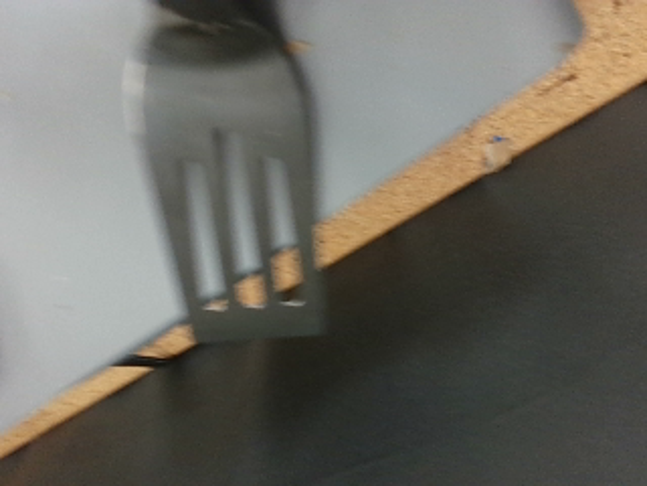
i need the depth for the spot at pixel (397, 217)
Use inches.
17.6 in
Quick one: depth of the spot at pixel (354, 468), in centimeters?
30.6 cm
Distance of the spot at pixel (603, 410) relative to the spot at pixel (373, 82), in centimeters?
18.4 cm
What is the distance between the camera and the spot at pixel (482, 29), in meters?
0.145 m
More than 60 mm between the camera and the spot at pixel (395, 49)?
yep
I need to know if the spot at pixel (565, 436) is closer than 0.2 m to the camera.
nope
